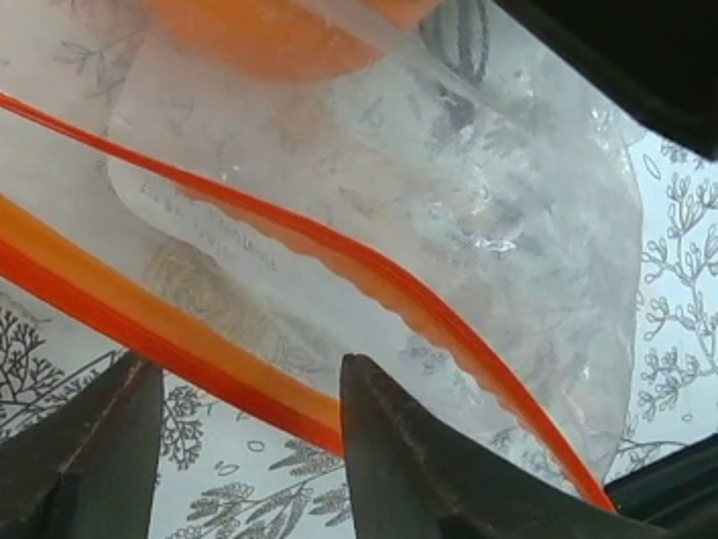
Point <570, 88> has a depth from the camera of 27.2 centimetres.
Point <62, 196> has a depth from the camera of 17.8 centimetres.
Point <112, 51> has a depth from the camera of 18.1 centimetres.
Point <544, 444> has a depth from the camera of 28.8 centimetres.
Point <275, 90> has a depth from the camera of 20.6 centimetres.
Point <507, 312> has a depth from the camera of 27.3 centimetres.
